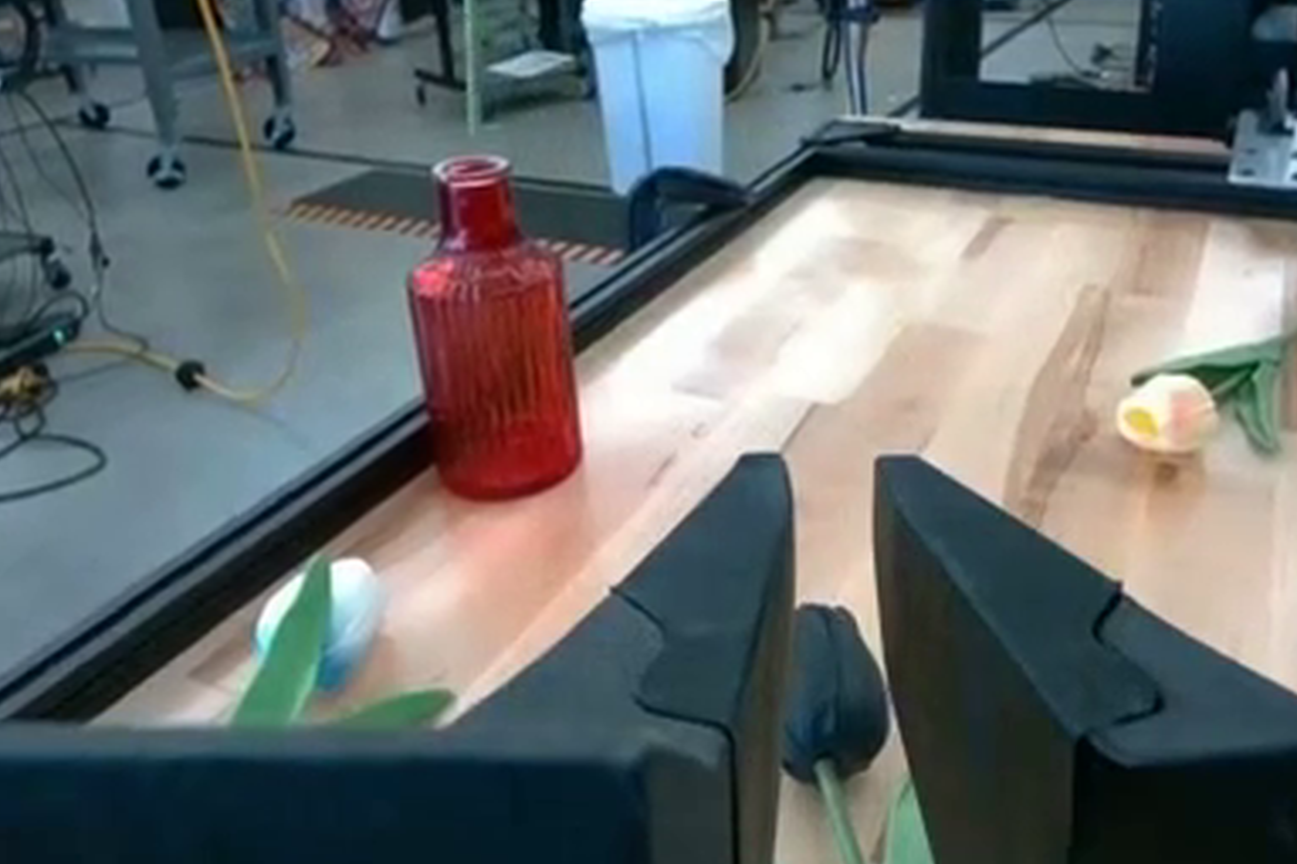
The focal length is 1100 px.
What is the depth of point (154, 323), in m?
2.625
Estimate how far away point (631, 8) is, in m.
3.118
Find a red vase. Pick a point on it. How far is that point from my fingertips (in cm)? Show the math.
Where the fingertips would meet: pixel (836, 499), depth: about 11.0 cm
Red vase: pixel (492, 330), depth: about 40.4 cm
Ahead = object depth - fingertip depth = 40.4 - 11.0 = 29.4 cm
Right of the fingertips: about -9.9 cm
Down from the fingertips: about -1.1 cm
Straight-line distance = sqrt(ahead^2 + right^2 + down^2) = sqrt(29.4^2 + (-9.9)^2 + (-1.1)^2) = 31.0 cm
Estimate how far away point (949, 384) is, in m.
0.501
